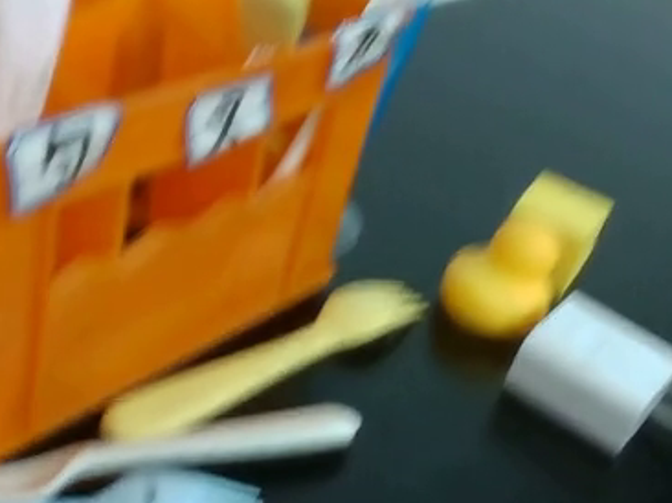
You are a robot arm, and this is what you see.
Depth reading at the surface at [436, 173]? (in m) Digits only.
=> 0.651
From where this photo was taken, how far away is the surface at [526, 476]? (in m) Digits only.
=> 0.443
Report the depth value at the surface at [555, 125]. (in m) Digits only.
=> 0.735
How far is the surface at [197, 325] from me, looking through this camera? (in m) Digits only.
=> 0.448
